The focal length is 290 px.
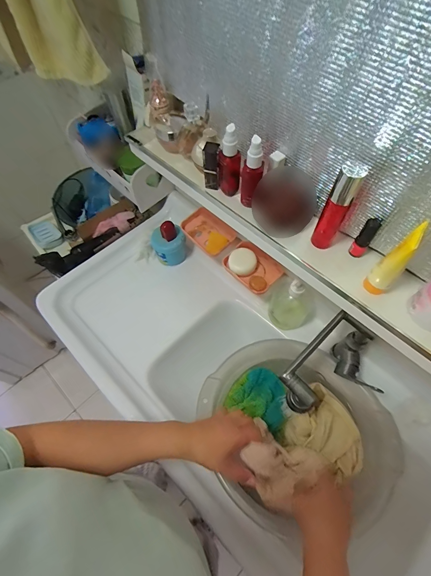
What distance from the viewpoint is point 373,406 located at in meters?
0.570

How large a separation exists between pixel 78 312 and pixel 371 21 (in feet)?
2.454

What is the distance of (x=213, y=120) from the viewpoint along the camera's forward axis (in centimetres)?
51.4

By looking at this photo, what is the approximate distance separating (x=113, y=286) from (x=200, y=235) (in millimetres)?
263

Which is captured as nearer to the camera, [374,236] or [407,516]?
[374,236]

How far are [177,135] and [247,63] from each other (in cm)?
18.6

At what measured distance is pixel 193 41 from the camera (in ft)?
1.438

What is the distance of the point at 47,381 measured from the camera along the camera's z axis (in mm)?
1393

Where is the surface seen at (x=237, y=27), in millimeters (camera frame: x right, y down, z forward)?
(28, -325, 367)

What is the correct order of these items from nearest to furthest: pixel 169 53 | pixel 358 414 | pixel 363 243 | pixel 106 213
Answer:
pixel 363 243 → pixel 169 53 → pixel 358 414 → pixel 106 213

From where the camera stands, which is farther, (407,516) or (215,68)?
(407,516)

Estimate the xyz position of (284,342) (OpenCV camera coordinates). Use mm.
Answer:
(157, 124, 667)

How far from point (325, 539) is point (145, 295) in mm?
623

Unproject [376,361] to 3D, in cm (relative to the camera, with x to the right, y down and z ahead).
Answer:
(34.4, 15.6, 62.6)

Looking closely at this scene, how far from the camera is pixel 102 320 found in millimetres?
777

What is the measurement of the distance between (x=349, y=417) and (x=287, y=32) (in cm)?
63.4

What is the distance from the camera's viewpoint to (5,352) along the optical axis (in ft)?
3.931

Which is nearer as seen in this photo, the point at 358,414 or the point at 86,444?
the point at 86,444

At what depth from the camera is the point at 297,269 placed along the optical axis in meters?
0.539

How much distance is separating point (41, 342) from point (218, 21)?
1263 mm

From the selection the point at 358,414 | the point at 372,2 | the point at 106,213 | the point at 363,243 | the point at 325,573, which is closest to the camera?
the point at 372,2

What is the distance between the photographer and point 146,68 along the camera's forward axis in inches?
20.93

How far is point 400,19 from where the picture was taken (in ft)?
0.878
